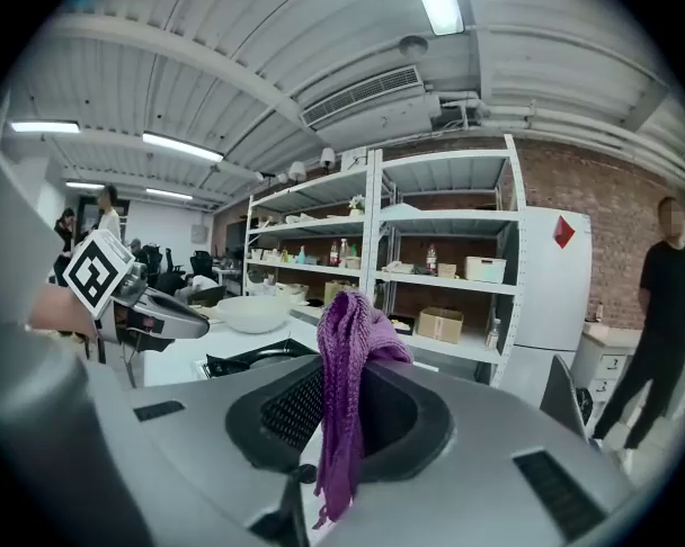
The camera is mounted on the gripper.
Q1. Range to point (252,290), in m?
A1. 2.138

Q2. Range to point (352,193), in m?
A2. 1.778

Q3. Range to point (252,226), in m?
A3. 2.475

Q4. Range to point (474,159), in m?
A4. 0.867

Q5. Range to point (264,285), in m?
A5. 2.094

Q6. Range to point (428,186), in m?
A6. 1.420

